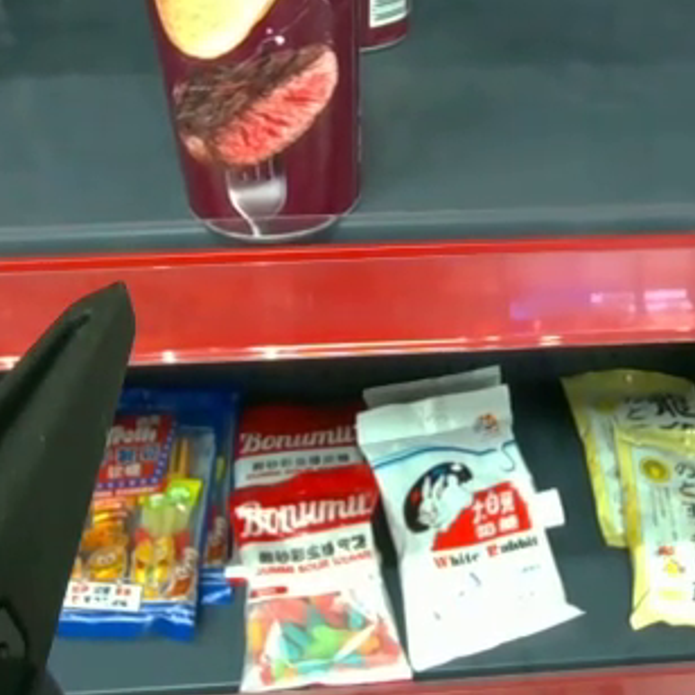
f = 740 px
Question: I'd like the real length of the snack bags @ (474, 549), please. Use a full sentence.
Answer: The longest side of the snack bags @ (474, 549) is approximately 24.0 cm.

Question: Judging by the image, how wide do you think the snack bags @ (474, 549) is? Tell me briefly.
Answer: Width-wise, the snack bags @ (474, 549) comes in at 12.4 cm.

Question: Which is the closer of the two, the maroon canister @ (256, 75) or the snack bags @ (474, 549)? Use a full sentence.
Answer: Between the maroon canister @ (256, 75) and the snack bags @ (474, 549), the one closer to the camera is the maroon canister.

